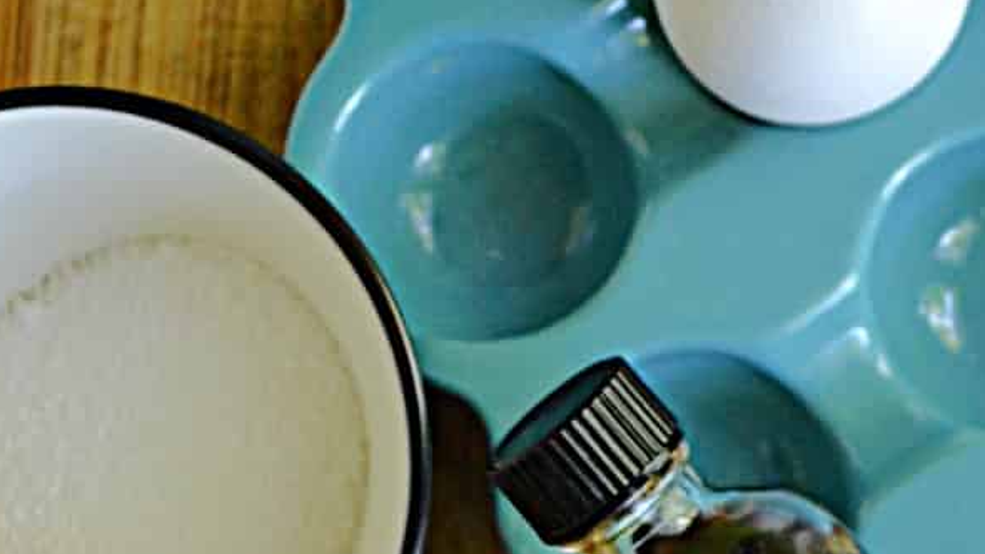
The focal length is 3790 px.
Input: What distance is the black bottle cap at (583, 451) from the camera at (centimeters)? Round it. Leave out the unit.
Output: 46
Input: distance the spot at (780, 397) and the black bottle cap at (583, 451)
Report lengths in centimeters. Round it. Leave out the unit.
Output: 7
Input: Please tell me the depth of the teal egg holder at (900, 372) as seen from the camera. Report lengths in centimeters. Round it. Leave out the unit.
Output: 52
Input: Where along the depth axis is the spot at (723, 77), counting from the camera (centimeters)? Round it. Leave out the unit.
Output: 51
Input: How far is the spot at (894, 154) from me, looking through this camera (centimeters)? Round it. Leave out the unit.
Output: 52
